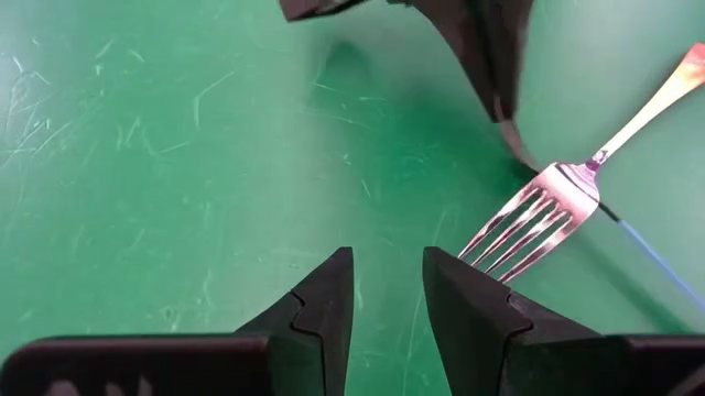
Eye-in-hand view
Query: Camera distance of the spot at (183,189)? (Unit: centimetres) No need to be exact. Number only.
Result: 18
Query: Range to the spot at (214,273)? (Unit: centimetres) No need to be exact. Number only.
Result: 16
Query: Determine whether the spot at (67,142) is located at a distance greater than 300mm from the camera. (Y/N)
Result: N
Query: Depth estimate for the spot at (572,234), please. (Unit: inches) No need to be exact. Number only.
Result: 6
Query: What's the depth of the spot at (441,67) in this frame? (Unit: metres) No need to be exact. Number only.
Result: 0.21
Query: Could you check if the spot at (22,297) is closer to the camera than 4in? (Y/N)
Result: N
